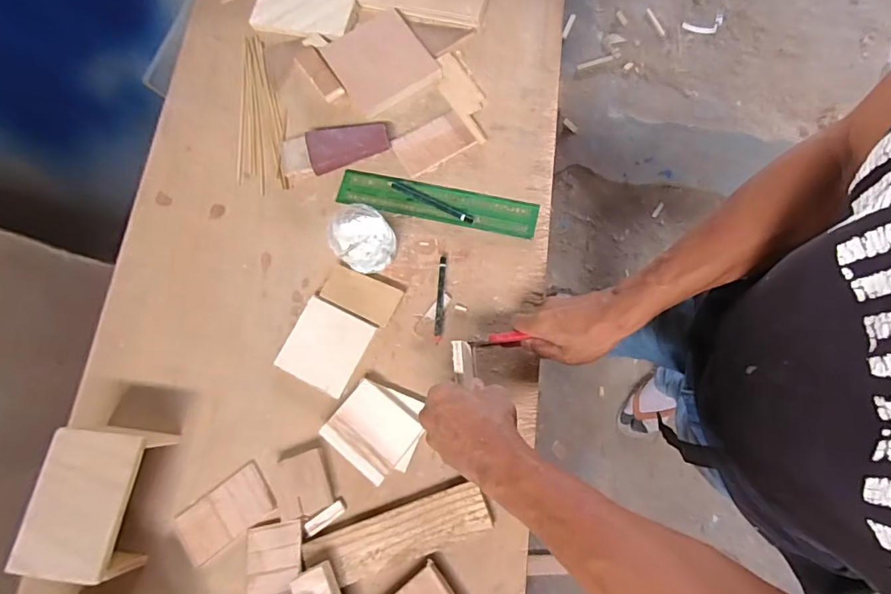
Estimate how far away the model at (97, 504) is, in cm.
49.8
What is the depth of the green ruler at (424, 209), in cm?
61.3
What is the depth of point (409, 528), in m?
0.501
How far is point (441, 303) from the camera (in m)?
0.573
